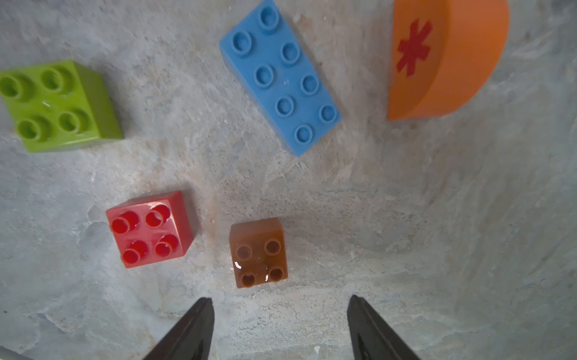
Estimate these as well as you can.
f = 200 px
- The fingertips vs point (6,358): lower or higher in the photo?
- Higher
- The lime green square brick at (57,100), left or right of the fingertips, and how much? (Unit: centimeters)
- Left: 10.2cm
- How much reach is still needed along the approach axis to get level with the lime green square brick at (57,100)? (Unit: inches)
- 1.4in
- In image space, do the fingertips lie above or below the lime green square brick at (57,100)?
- Below
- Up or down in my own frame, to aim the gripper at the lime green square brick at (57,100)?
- Up
